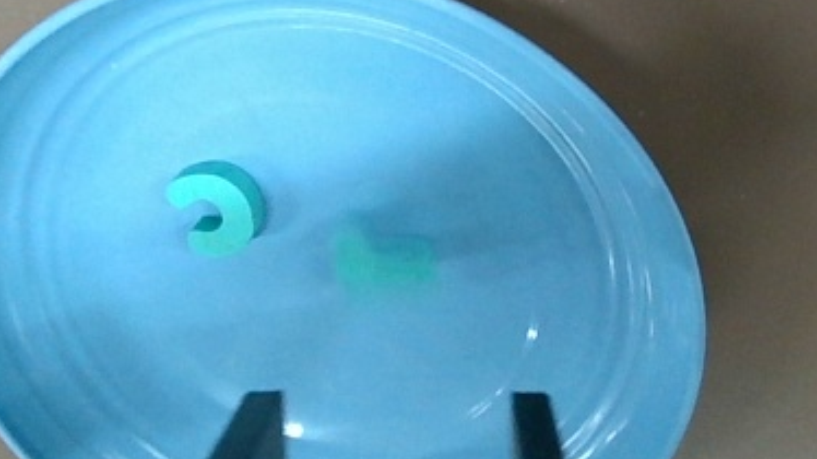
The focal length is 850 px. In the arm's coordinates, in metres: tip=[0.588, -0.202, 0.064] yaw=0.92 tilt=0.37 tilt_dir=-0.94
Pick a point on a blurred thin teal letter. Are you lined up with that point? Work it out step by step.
Blurred thin teal letter: pixel (381, 263)
Spot straight below the gripper: (433, 252)
Error right in the image ≈ -0.014 m
Error up in the image ≈ -0.005 m
Image right, in the arm's axes = (cos(yaw), sin(yaw)) = (cos(0.92), sin(0.92)) = (0.606, 0.796)
Image up, in the arm's axes = (-sin(yaw), cos(yaw)) = (-0.796, 0.606)
Move = error right × image right + error up × image up = -0.014 × (0.606, 0.796) + (-0.005) × (-0.796, 0.606) = (-0.005, -0.014) m
Target = tip + move = (0.588, -0.202) + (-0.005, -0.014) = (0.583, -0.216) m
Distance to move = √((-0.005)² + (-0.014)²) = 0.015 m
Lined up (within 0.02 m)? 0.015 < 0.02, so yes
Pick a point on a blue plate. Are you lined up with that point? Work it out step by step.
Blue plate: pixel (29, 151)
Spot straight below the gripper: (433, 252)
Error right in the image ≈ -0.100 m
Error up in the image ≈ 0.029 m
Image right, in the arm's axes = (cos(yaw), sin(yaw)) = (cos(0.92), sin(0.92)) = (0.606, 0.796)
Image up, in the arm's axes = (-sin(yaw), cos(yaw)) = (-0.796, 0.606)
Move = error right × image right + error up × image up = -0.100 × (0.606, 0.796) + 0.029 × (-0.796, 0.606) = (-0.084, -0.062) m
Target = tip + move = (0.588, -0.202) + (-0.084, -0.062) = (0.504, -0.264) m
Distance to move = √((-0.084)² + (-0.062)²) = 0.104 m
Lined up (within 0.02 m)? 0.104 ≥ 0.02, so no
